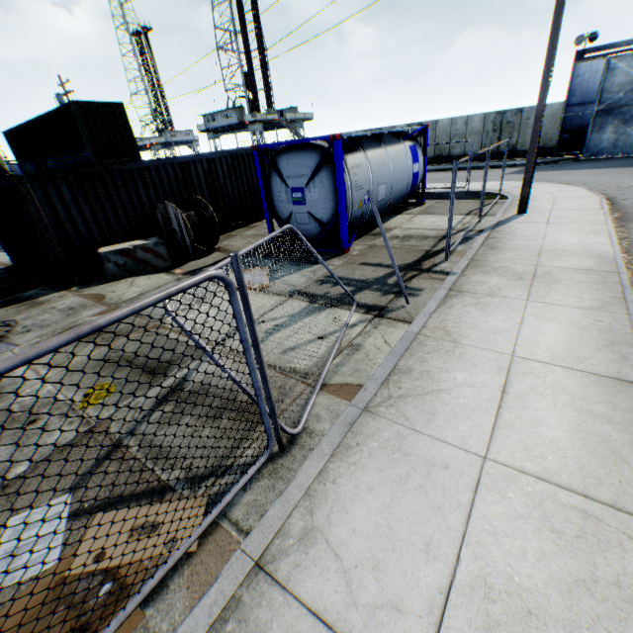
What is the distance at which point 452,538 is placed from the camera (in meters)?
2.53

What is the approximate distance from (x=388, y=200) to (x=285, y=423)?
964 cm

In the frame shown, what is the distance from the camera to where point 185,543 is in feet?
8.36

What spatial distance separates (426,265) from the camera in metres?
7.64

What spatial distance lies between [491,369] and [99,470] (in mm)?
4873

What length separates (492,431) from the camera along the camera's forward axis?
11.0 ft

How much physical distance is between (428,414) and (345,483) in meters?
1.27

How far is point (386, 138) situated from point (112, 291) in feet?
32.3

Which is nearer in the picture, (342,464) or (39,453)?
(342,464)

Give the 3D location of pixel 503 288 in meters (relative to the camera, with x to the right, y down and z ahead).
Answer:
(3.65, -0.55, 6.17)

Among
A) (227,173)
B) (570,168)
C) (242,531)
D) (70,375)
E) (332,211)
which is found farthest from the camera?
(570,168)

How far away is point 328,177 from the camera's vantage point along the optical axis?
27.9 ft

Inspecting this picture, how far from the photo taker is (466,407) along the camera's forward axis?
145 inches

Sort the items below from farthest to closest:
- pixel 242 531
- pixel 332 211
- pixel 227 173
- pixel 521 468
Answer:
1. pixel 227 173
2. pixel 332 211
3. pixel 521 468
4. pixel 242 531

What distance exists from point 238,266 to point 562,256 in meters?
7.86

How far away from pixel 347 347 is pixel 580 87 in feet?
91.3

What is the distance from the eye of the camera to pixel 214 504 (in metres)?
2.75

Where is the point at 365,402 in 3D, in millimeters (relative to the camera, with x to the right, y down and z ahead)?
(610, 1066, 3943)

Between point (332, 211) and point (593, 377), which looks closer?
point (593, 377)

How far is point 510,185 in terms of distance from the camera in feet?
50.6

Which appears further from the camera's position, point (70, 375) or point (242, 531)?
point (70, 375)

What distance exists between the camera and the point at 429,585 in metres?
2.29

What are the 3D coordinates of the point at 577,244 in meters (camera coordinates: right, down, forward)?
(6.35, -1.75, 7.71)
